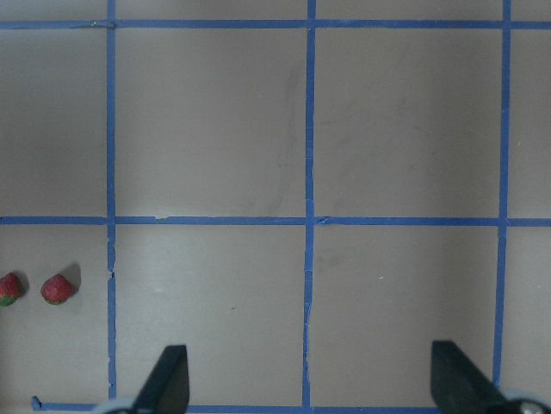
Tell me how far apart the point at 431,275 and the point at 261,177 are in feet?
0.792

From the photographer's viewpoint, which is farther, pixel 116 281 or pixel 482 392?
pixel 116 281

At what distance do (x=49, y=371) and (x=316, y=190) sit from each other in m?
0.403

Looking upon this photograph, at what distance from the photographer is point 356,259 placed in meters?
0.491

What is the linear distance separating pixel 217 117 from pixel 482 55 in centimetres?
32.9

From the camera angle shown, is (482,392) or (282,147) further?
(282,147)

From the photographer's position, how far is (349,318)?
1.621 ft

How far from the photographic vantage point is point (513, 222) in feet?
1.600

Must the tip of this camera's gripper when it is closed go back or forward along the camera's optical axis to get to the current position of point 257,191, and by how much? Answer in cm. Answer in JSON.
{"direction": "forward", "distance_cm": 32.9}

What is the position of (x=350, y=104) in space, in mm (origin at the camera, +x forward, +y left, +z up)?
(484, -90, 125)

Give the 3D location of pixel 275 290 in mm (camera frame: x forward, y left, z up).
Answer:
(493, 1, -101)

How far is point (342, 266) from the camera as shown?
49.2cm

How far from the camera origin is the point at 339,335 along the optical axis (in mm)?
495

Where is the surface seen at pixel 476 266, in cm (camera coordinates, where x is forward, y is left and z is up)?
(49.0, -24.5, -7.1)

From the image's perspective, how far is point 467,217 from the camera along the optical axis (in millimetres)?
488

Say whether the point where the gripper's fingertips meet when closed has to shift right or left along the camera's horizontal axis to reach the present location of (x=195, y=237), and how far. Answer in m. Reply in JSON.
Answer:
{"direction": "left", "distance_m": 0.111}

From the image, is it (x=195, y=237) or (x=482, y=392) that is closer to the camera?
(x=482, y=392)

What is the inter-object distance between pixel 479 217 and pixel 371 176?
0.142 m

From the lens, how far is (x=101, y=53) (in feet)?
1.588

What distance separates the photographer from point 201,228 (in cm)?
49.1

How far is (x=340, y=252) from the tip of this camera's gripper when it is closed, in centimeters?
33.7

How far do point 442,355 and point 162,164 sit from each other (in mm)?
417

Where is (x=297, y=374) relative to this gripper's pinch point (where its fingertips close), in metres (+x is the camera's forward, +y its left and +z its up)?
(0.337, -0.014, -0.149)

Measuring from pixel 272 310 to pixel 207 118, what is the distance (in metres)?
0.248

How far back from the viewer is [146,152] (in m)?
0.488
